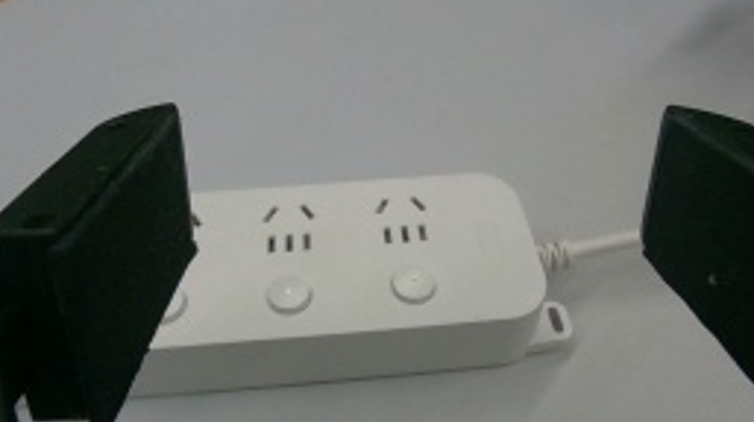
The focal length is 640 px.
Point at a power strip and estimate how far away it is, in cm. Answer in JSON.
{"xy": [338, 274], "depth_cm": 21.9}
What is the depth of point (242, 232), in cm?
23.3
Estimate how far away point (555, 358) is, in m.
0.228
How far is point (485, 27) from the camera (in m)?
0.385
